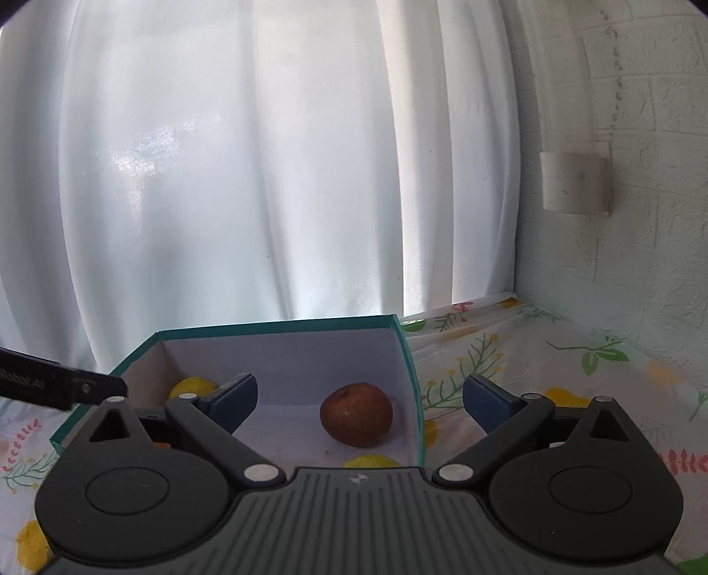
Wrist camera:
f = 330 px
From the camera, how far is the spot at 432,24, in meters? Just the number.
0.345
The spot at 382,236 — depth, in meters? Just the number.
0.463
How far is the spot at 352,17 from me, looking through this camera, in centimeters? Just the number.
32.3
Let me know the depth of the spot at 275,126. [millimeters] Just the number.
366
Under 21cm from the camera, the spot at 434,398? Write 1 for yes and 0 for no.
0
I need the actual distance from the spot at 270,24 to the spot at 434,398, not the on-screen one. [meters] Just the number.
0.508
